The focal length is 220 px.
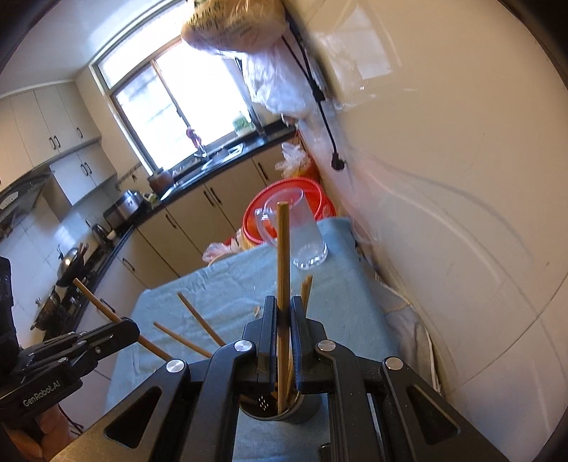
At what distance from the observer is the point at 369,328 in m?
0.29

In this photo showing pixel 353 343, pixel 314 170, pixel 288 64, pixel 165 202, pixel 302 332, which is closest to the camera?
pixel 302 332

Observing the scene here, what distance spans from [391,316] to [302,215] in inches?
12.31

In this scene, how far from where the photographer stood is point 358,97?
0.30 m

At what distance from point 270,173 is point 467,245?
1.33 meters

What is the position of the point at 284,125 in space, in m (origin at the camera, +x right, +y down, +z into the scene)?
(0.009, -0.801, 1.536)

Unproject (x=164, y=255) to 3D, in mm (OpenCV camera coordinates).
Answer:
(-1027, 199, 1671)

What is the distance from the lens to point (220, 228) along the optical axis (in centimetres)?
160.5

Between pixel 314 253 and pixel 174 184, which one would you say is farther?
pixel 174 184

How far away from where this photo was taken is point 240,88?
1532 mm

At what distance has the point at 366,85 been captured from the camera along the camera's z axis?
0.816ft

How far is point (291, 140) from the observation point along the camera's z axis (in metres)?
1.31

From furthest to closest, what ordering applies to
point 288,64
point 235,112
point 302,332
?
1. point 235,112
2. point 288,64
3. point 302,332

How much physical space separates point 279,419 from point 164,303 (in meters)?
0.53

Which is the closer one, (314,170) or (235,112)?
(314,170)

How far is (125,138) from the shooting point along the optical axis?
155.4cm

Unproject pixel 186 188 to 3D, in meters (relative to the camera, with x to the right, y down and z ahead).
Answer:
(-0.675, -0.304, 1.403)

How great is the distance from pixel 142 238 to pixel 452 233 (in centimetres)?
190.8

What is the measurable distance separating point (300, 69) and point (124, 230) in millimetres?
1746

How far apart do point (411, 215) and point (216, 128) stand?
6.190 feet

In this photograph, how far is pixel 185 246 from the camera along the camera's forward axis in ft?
5.43

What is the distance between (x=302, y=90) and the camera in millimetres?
470

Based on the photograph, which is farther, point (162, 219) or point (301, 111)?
point (162, 219)
